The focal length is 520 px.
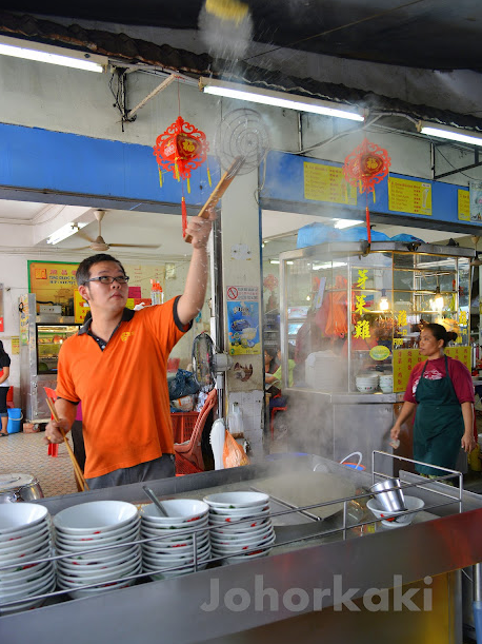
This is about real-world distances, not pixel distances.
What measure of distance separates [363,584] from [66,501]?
918mm

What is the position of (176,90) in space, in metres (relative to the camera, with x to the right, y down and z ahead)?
(-0.56, -2.00, 4.49)

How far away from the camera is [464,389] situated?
12.2ft

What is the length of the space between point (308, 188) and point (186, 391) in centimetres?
242

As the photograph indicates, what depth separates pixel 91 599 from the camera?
1011 millimetres

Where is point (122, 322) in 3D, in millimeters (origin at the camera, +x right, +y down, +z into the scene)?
(-525, 0, 2290)

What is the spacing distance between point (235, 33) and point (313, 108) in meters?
1.00

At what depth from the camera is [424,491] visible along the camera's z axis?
1.79m

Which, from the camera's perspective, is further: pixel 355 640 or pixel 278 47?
pixel 278 47

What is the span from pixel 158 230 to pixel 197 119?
6536 mm

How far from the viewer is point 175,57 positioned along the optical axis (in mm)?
3547

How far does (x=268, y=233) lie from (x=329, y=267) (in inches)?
183

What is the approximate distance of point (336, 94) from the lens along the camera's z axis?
4085 mm

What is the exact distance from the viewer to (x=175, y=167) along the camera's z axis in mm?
4220

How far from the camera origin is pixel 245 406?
4539mm

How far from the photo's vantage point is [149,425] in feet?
7.18

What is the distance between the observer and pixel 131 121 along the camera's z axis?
14.0 ft

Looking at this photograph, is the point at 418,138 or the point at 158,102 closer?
the point at 158,102

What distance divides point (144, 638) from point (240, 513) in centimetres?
37

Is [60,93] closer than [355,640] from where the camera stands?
No

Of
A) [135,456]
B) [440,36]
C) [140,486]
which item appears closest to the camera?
[140,486]

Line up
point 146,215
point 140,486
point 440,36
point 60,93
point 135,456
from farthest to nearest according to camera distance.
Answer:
point 146,215 > point 440,36 > point 60,93 > point 135,456 > point 140,486

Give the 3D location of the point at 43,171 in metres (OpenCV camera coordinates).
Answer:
(-1.48, -1.13, 3.89)
